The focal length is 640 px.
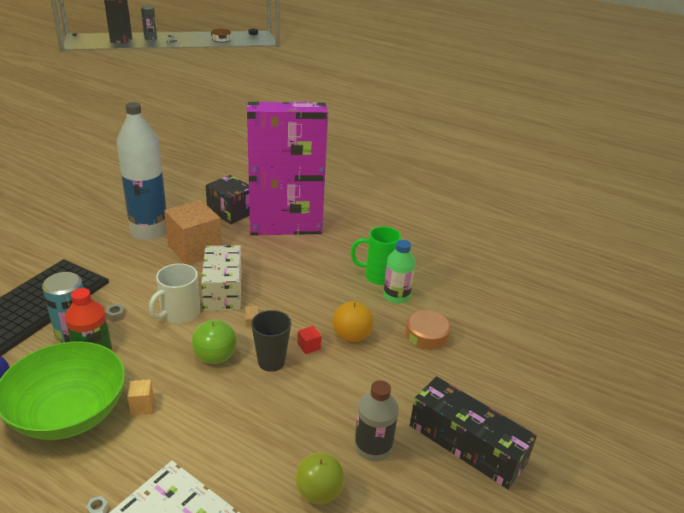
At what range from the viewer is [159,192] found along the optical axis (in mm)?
1450

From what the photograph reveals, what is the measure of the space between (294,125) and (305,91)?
98.9cm

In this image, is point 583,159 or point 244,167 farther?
point 583,159

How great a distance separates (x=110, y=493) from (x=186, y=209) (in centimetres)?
66.4

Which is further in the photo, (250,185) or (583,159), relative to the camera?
(583,159)

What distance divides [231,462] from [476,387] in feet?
1.49

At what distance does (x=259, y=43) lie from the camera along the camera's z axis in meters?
2.74

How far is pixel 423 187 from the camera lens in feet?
5.85

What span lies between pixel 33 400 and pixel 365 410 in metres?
0.55

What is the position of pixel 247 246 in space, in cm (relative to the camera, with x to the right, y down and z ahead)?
(-21.9, -2.3, 149.6)

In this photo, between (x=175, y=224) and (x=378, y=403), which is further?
(x=175, y=224)

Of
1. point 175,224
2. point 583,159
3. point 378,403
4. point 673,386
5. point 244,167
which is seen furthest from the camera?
point 583,159

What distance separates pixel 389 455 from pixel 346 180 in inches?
36.36

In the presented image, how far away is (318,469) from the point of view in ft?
3.04

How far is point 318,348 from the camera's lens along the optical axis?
4.012 feet

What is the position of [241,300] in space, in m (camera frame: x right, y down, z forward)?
(-0.208, 0.091, 1.333)

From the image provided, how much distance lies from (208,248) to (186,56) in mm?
1478

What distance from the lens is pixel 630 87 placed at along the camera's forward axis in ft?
8.44

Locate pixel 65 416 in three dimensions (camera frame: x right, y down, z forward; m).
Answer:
(-0.453, 0.262, 1.055)

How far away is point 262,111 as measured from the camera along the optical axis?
1.36m

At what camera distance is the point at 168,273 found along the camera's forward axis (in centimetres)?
127.5

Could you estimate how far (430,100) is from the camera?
2.33 meters

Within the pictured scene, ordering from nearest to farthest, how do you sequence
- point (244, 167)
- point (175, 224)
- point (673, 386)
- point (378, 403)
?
point (378, 403), point (673, 386), point (175, 224), point (244, 167)
